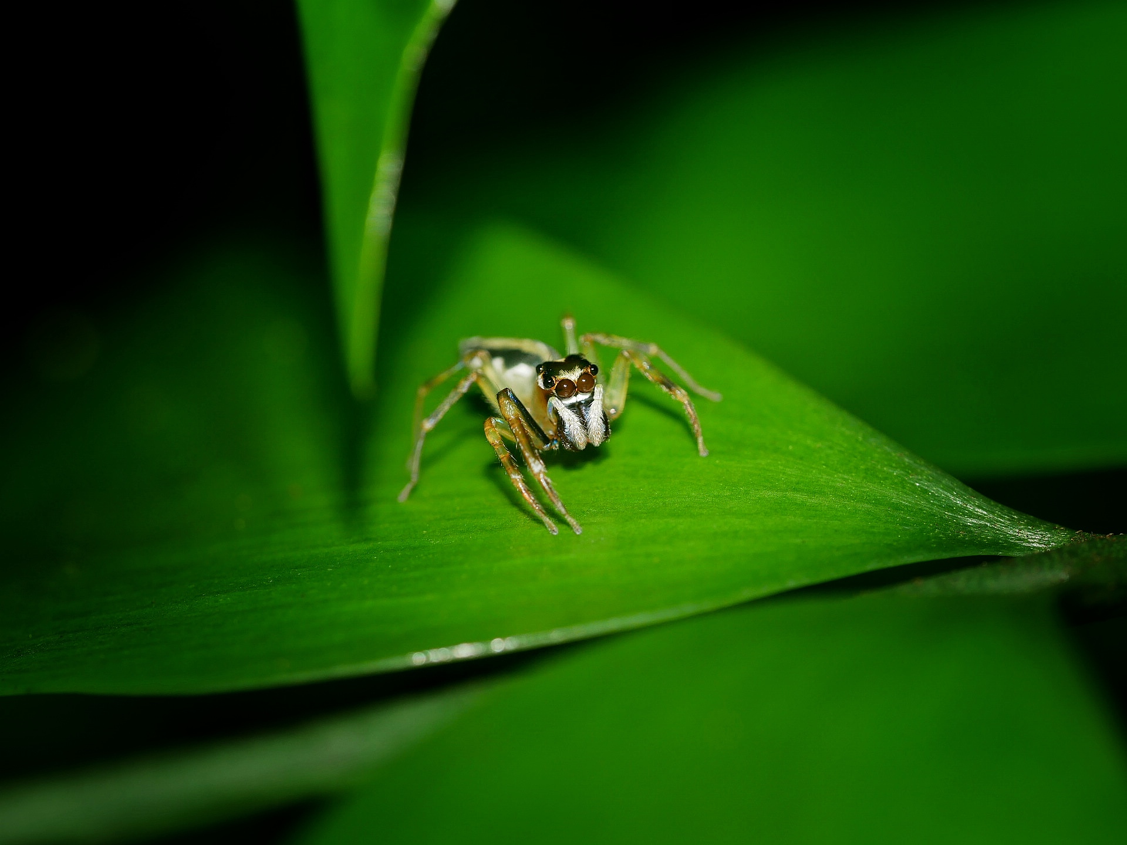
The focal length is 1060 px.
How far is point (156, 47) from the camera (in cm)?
4.8
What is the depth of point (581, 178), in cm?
5.2
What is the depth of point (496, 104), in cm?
5.5
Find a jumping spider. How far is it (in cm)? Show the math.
Position in the image: (548, 401)
Edge pixels: (415, 422), (719, 394)
Apparent span = sqrt((719 - 415)^2 + (422 - 394)^2) = 305 px
True span ≈ 1.2 cm
Depth = focal length * true span / apparent span = 1060 * 1.2 / 305 = 4.2 cm
